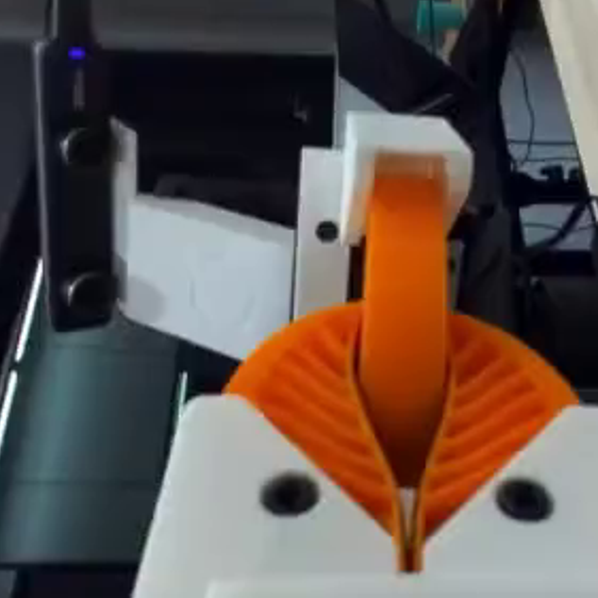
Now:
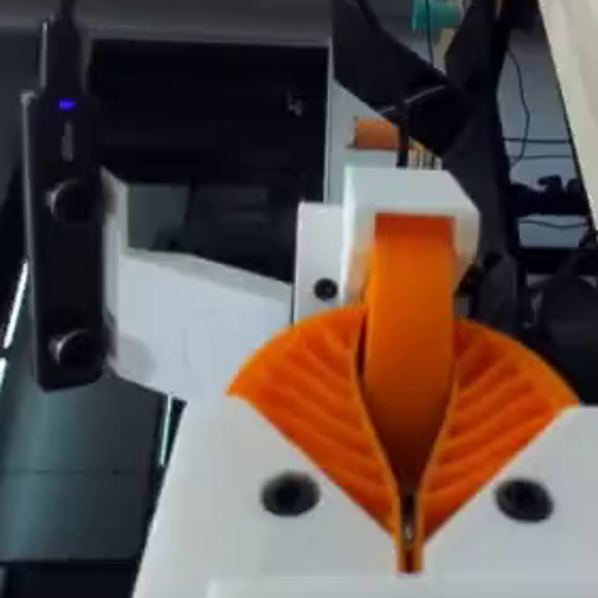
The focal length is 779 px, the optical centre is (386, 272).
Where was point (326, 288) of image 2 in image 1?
[327, 230]
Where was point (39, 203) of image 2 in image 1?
[52, 154]
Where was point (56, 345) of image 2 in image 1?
[68, 289]
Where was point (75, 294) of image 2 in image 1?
[86, 241]
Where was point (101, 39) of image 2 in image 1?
[112, 49]
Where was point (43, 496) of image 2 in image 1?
[54, 503]
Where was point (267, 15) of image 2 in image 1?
[273, 23]
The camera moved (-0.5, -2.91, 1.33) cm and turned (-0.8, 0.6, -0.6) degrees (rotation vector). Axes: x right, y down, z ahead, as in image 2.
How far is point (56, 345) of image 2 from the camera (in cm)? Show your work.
In image 1: (68, 289)
Lens distortion: small
With the camera's turn undone = (68, 289) rotated by (0.8, -0.6, 0.6) degrees = (58, 275)
Shift in y = 275 − 345 = -70 px
Pixels from centre = 275 − 272 = 3 px
Depth = (focal length × move down − pixels from centre × move ahead) ÷ shift = (779 × (-2.91) − 3 × 1.33) ÷ (-70) = (-2266.89 − 3.99) ÷ (-70) = -2270.88 ÷ (-70) = 32.4 cm
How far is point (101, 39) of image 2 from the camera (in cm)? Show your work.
In image 1: (112, 49)
Lens distortion: small
With the camera's turn undone = (112, 49) rotated by (0.8, -0.6, 0.6) degrees = (104, 33)
Shift in y = 33 − 39 = -6 px, too small to triangulate
Depth by eye ≈ 310.1 cm
